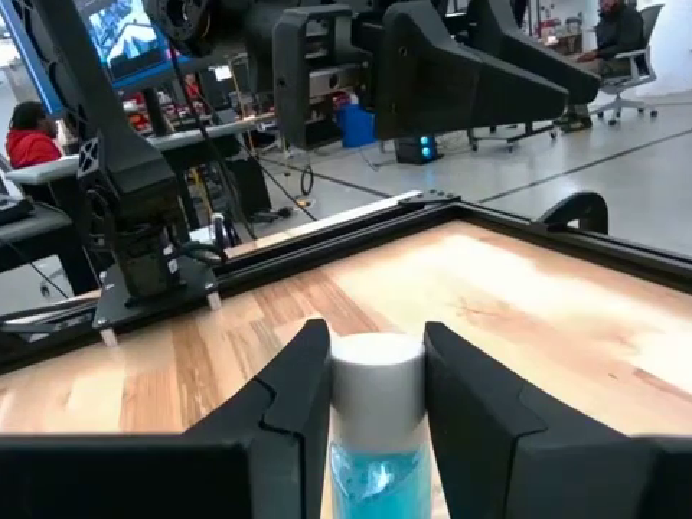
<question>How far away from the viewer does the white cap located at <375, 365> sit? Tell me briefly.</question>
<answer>Approximately 9.5 centimetres.</answer>
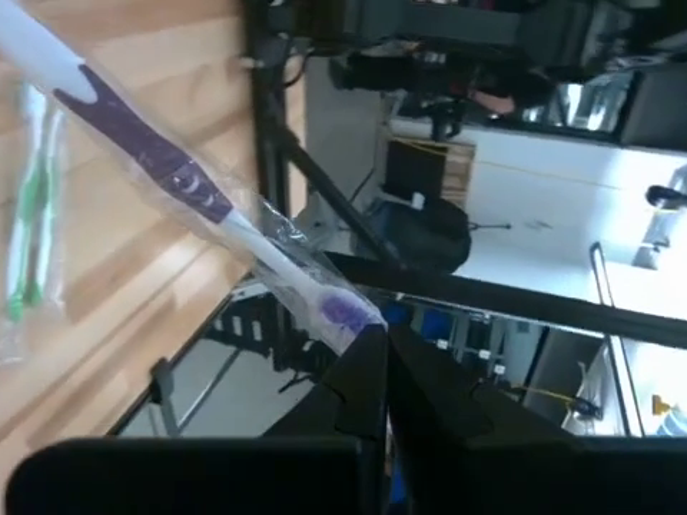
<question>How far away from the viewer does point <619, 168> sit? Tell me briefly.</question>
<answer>Approximately 418.2 centimetres.</answer>
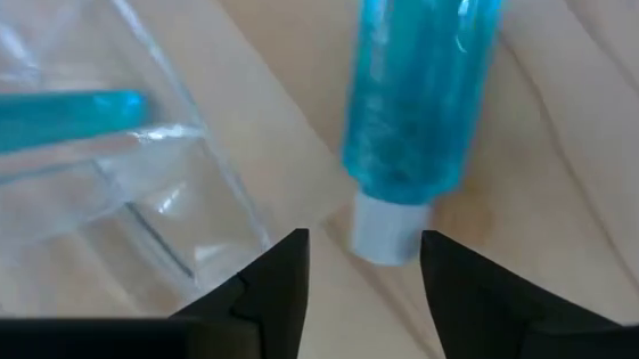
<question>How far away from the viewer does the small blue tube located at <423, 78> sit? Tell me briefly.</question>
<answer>Approximately 9.7 centimetres.</answer>
